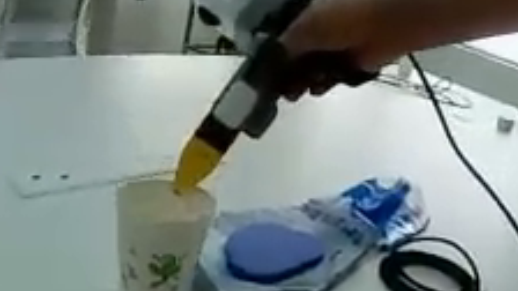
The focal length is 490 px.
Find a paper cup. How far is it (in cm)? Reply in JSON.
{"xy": [160, 220], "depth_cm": 30.6}
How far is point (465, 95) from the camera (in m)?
1.78
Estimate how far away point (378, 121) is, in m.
1.06
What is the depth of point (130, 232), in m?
0.31
